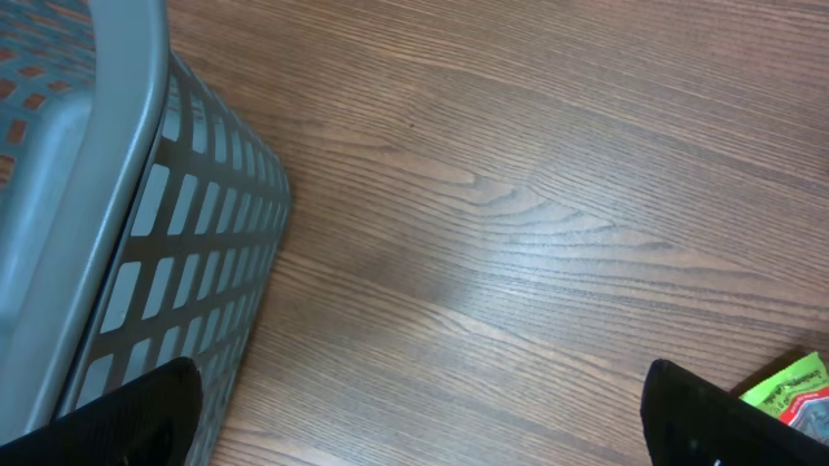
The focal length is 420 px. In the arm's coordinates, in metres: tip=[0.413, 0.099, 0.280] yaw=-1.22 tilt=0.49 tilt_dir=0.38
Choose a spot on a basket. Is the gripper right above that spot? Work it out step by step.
Basket: at (200, 201)
Spot straight below the gripper: (420, 283)
Gap right in the picture ≈ -0.102 m
Gap up in the picture ≈ 0.051 m
Picture right, in the arm's axes = (cos(yaw), sin(yaw)) = (cos(-1.22), sin(-1.22)) = (0.344, -0.939)
Picture up, in the arm's axes = (-sin(yaw), cos(yaw)) = (0.939, 0.344)
Move = gap right × picture right + gap up × picture up = -0.102 × (0.344, -0.939) + 0.051 × (0.939, 0.344) = (0.013, 0.113) m
Target = tip + move = (0.413, 0.099) + (0.013, 0.113) = (0.426, 0.212) m
Length of the move = √(0.013² + 0.113²) = 0.114 m
Lined up (within 0.02 m)? 0.114 ≥ 0.02, so no
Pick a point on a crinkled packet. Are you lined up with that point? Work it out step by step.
Crinkled packet: at (790, 396)
Spot straight below the gripper: (420, 283)
Gap right in the picture ≈ 0.323 m
Gap up in the picture ≈ -0.093 m
Picture right, in the arm's axes = (cos(yaw), sin(yaw)) = (cos(-1.22), sin(-1.22)) = (0.344, -0.939)
Picture up, in the arm's axes = (-sin(yaw), cos(yaw)) = (0.939, 0.344)
Move = gap right × picture right + gap up × picture up = 0.323 × (0.344, -0.939) + (-0.093) × (0.939, 0.344) = (0.024, -0.335) m
Target = tip + move = (0.413, 0.099) + (0.024, -0.335) = (0.437, -0.236) m
Length of the move = √(0.024² + (-0.335)²) = 0.336 m
Lined up (within 0.02 m)? 0.336 ≥ 0.02, so no
